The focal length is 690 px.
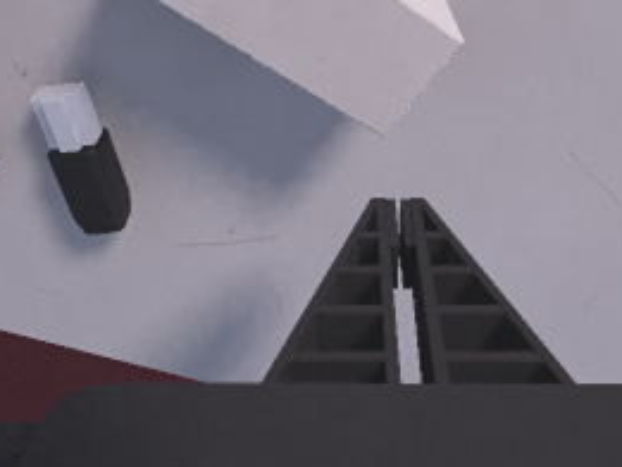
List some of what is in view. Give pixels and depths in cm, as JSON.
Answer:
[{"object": "plug", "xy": [82, 158], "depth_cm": 17.6}]

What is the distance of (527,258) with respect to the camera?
0.701ft

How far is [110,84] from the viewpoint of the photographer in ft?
0.582

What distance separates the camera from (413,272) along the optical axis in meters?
0.140

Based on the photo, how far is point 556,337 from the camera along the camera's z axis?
0.774ft

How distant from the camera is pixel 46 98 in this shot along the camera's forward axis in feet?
0.550

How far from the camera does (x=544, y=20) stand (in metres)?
0.164
